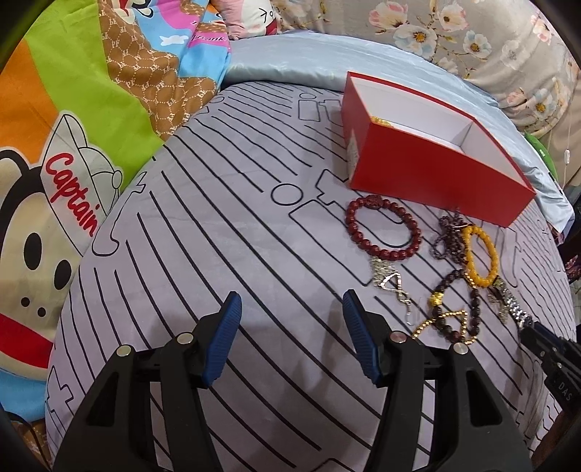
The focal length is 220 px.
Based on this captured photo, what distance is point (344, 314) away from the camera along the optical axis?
4.77 inches

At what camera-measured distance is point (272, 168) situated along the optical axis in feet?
0.638

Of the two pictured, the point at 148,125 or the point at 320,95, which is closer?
the point at 148,125

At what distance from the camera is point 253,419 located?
0.090 m

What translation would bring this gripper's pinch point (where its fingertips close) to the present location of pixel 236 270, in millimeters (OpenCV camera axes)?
(-34, -13, 8)

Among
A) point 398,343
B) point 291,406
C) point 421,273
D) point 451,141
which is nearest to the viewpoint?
point 398,343

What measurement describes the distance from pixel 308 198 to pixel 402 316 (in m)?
0.113

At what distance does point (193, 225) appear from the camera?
6.05 inches

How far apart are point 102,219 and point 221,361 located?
186 millimetres

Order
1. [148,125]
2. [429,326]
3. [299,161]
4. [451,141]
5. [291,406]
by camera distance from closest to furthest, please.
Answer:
[291,406] < [429,326] < [299,161] < [148,125] < [451,141]

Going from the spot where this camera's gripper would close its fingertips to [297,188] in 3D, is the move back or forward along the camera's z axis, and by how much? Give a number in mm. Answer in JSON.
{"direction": "forward", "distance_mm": 52}

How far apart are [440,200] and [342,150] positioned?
0.373ft

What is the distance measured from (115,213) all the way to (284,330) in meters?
0.173

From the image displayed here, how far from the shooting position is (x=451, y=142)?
0.282 metres

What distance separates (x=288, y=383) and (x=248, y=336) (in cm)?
3.6

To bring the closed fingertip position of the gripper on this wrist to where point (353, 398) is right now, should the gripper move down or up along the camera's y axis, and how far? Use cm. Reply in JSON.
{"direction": "down", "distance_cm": 5.7}

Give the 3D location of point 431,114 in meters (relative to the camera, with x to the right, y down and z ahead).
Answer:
(0.217, -0.188, 0.256)

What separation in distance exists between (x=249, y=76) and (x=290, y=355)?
424 millimetres

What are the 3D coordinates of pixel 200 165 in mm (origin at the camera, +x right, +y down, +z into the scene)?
(-85, -66, 191)

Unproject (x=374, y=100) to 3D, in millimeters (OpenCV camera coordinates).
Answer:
(121, -196, 264)

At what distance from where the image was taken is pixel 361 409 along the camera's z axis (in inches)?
3.73

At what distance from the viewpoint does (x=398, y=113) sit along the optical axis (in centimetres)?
27.2

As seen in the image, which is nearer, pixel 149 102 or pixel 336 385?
pixel 336 385

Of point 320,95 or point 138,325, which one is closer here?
point 138,325

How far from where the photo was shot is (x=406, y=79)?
1.278 ft

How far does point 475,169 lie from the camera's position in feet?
0.446

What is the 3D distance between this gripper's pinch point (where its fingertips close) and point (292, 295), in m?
0.003
